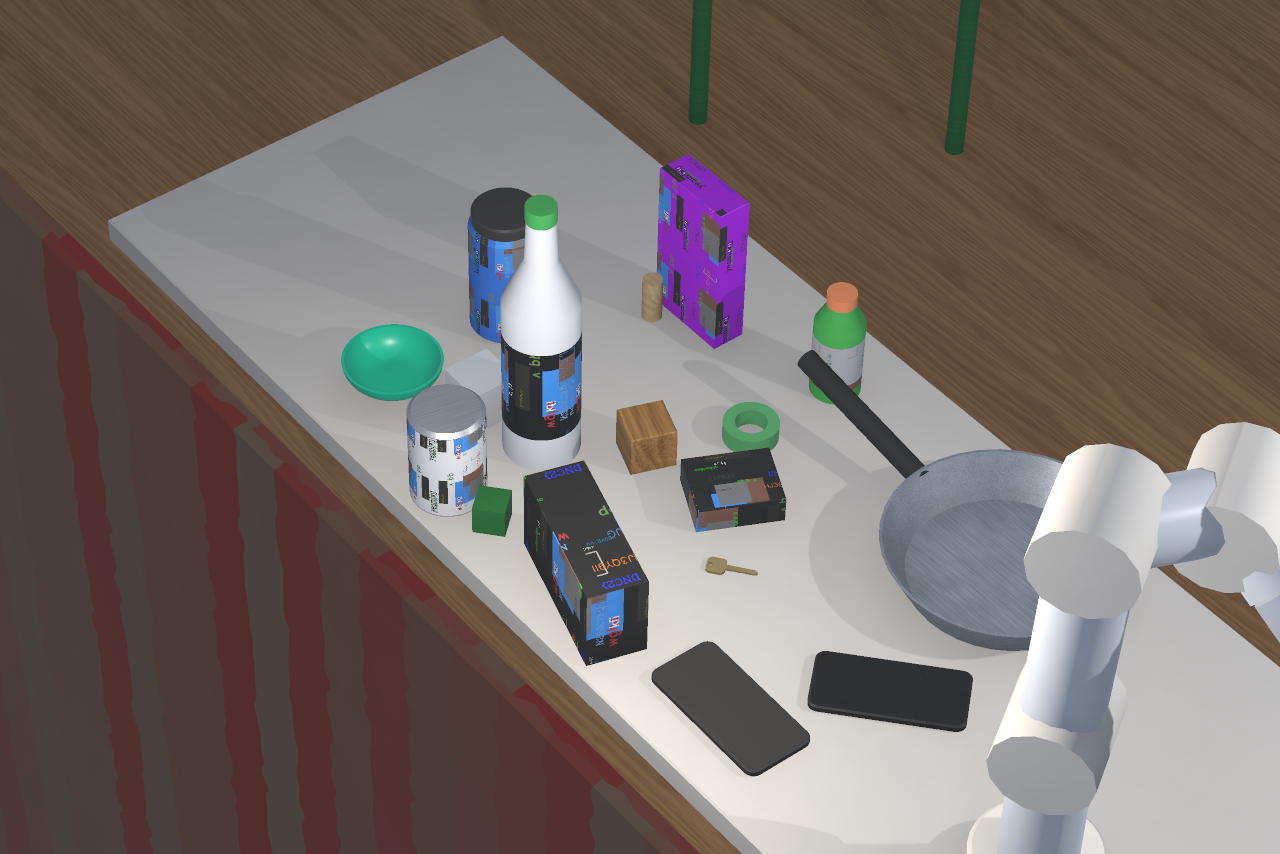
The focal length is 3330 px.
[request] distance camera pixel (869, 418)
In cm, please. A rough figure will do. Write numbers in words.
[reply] Three hundred seventeen centimetres
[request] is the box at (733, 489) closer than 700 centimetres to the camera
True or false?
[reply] True
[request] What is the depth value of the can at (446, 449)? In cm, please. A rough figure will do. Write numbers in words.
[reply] Three hundred eight centimetres
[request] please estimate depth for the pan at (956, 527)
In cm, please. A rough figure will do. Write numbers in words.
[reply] Three hundred fourteen centimetres
